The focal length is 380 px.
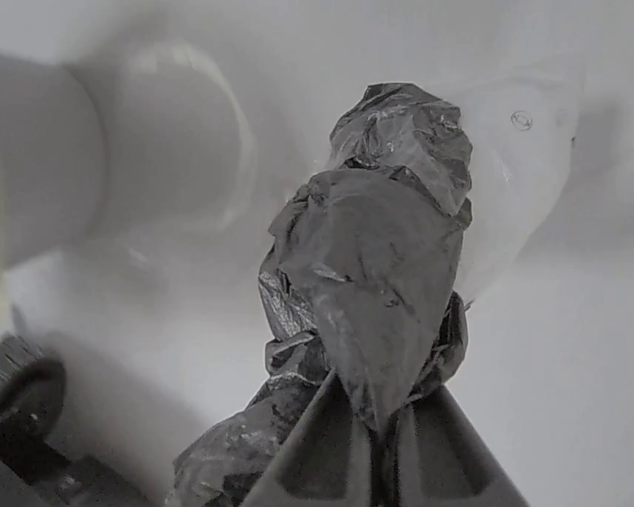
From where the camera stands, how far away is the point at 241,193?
306mm

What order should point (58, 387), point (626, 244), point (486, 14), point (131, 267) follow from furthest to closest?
point (58, 387) > point (131, 267) > point (626, 244) > point (486, 14)

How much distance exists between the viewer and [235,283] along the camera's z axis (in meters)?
0.34

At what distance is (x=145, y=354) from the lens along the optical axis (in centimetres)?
39.4

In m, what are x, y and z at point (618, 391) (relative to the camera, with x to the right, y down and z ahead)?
(0.276, 0.149, 0.299)

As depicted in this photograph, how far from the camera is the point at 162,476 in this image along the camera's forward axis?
0.47 m

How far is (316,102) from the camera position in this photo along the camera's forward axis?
0.875 feet

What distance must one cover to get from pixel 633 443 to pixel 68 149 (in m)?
0.60

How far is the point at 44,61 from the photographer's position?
313mm

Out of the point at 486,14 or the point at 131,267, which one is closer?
the point at 486,14

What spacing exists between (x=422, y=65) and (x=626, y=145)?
17.3 centimetres

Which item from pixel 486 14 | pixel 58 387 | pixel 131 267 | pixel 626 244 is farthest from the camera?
pixel 58 387

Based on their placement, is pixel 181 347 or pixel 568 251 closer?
pixel 568 251

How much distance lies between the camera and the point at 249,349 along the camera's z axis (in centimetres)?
35.9

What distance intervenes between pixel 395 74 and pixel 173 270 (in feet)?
0.84

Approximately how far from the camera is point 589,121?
0.23 metres

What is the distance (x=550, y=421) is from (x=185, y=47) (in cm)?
46.7

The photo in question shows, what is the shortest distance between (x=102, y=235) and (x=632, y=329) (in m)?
0.49

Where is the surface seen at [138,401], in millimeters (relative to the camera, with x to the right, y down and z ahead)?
(-201, 172, 423)

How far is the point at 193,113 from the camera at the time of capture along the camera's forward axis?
292 mm

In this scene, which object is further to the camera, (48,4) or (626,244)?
(48,4)

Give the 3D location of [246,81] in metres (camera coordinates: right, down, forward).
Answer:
(-0.058, -0.128, 0.273)

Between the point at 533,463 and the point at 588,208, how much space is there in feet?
0.89
